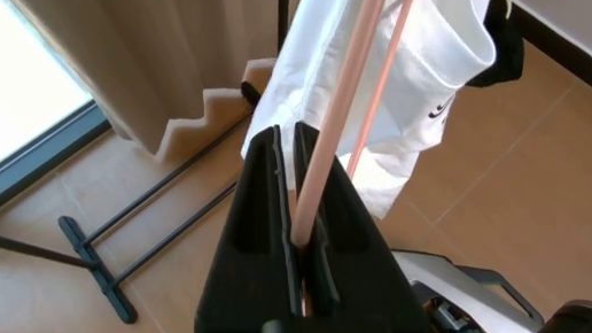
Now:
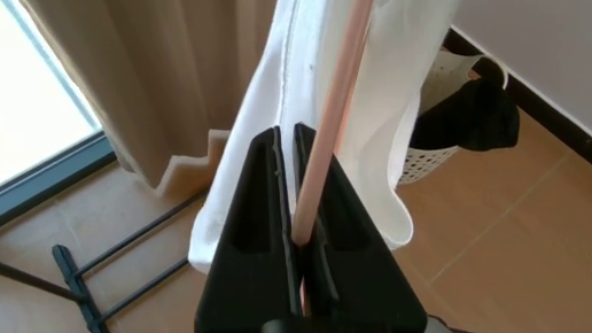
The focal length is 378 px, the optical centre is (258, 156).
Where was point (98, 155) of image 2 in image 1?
[93, 124]
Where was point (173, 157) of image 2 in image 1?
[170, 121]
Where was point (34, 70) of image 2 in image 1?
[13, 40]
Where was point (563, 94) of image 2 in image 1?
[571, 20]
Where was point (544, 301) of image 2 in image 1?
[549, 232]
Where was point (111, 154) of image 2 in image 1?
[106, 122]
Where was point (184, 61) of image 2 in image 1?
[167, 16]
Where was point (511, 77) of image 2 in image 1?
[514, 6]
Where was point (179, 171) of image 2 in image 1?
[177, 135]
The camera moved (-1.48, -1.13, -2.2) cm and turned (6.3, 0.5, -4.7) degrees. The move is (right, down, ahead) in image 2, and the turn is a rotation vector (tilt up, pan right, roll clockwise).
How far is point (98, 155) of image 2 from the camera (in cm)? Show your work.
In image 1: (93, 124)
Lens distortion: small
With the camera's turn undone = (93, 124) rotated by (-6.3, -0.5, 4.7) degrees = (91, 152)
Shift in x = 91 - 98 = -7 px, too small to triangulate
Depth ~ 135.3 cm
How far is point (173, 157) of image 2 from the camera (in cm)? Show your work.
In image 1: (170, 121)
Lens distortion: small
With the camera's turn undone = (170, 121) rotated by (-6.3, -0.5, 4.7) degrees = (168, 155)
Shift in x = 168 - 173 = -5 px, too small to triangulate
Depth ~ 139.8 cm
